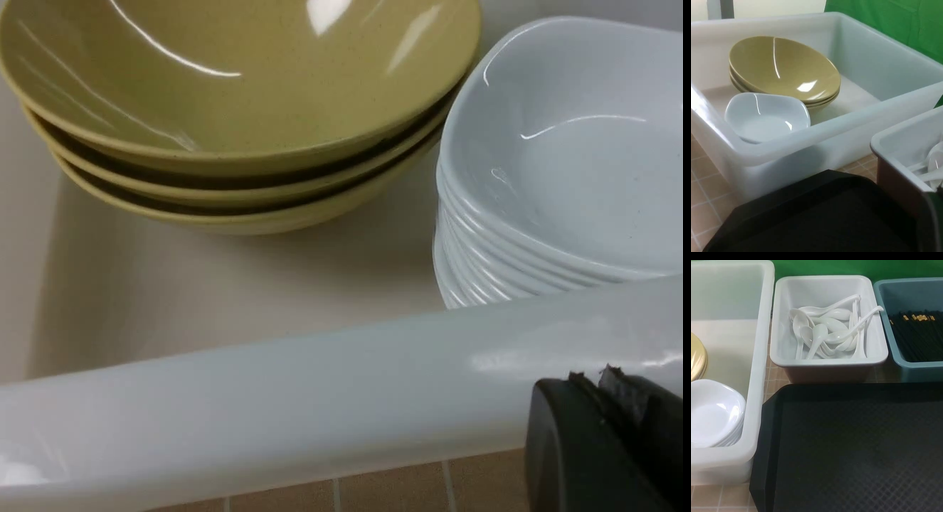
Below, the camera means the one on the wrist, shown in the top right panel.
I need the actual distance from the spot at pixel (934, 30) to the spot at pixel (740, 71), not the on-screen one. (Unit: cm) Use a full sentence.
The direct distance between the spot at pixel (934, 30) and the spot at pixel (740, 71) works out to 43.6 centimetres.
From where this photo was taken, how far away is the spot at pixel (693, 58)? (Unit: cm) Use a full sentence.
In camera coordinates, the spot at pixel (693, 58) has a depth of 69.9 centimetres.
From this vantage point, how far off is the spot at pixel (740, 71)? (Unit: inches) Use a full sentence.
In camera coordinates, the spot at pixel (740, 71) has a depth of 25.9 inches.
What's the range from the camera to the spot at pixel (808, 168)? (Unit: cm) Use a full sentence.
The range from the camera to the spot at pixel (808, 168) is 51.6 centimetres.
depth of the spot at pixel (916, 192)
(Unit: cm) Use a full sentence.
The spot at pixel (916, 192) is at a depth of 48.9 centimetres.
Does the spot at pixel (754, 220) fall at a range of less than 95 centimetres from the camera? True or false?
true
